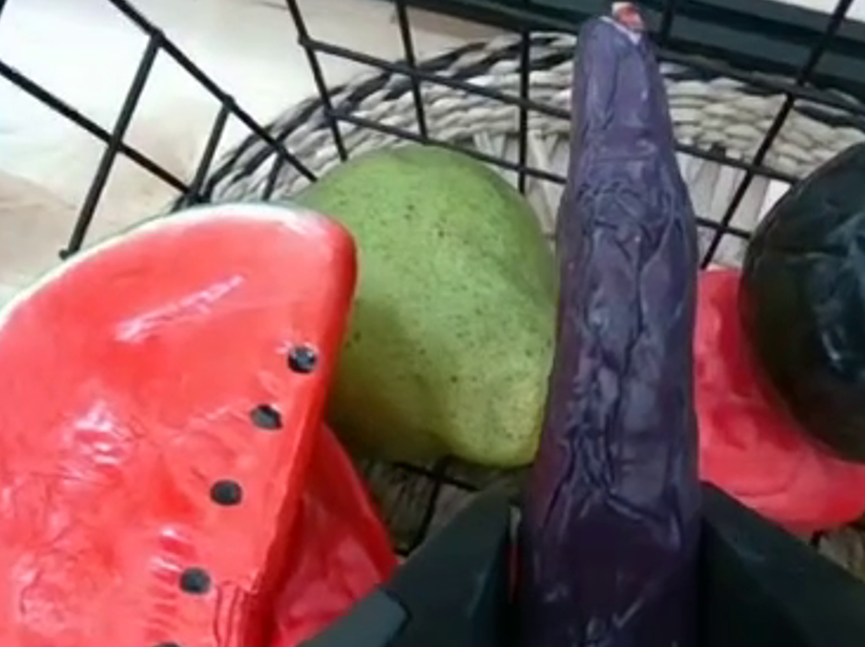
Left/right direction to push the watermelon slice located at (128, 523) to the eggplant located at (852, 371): right.
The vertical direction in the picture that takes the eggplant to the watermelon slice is down.
